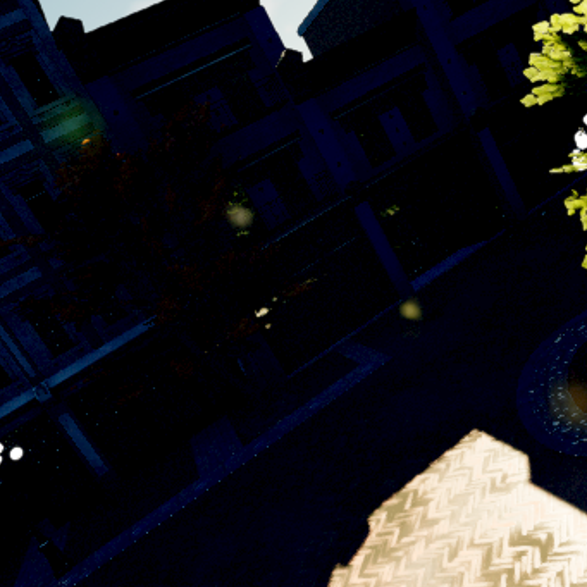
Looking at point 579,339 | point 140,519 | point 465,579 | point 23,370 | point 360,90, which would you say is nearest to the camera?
point 465,579

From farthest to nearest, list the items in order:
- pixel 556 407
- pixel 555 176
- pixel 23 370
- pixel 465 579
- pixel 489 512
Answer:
pixel 555 176 → pixel 23 370 → pixel 556 407 → pixel 489 512 → pixel 465 579

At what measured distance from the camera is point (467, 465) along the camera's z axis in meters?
9.19

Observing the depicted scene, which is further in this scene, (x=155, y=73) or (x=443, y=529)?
(x=155, y=73)

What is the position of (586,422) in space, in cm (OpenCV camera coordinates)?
(465, 203, 844)

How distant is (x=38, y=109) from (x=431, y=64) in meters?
12.2

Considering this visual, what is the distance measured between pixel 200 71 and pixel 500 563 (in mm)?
14137

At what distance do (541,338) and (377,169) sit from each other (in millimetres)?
8291

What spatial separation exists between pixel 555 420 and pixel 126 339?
11482 mm

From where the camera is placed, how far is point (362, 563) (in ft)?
28.1

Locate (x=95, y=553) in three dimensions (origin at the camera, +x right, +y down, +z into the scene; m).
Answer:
(-4.53, 6.02, 13.55)

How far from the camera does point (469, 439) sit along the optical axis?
32.1 feet

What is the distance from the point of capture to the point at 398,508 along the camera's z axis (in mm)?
9212

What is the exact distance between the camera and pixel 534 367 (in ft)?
34.7

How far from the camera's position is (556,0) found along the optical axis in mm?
18619

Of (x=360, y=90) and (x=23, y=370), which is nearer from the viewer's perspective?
(x=23, y=370)

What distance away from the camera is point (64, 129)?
50.6 ft

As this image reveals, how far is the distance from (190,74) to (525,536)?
13986mm

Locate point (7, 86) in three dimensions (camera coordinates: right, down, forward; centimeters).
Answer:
(-742, -546, 1492)

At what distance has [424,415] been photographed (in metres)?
11.3

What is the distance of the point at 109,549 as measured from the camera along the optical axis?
13322mm

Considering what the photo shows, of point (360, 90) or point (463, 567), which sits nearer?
point (463, 567)

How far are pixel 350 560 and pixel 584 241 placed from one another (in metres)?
10.9
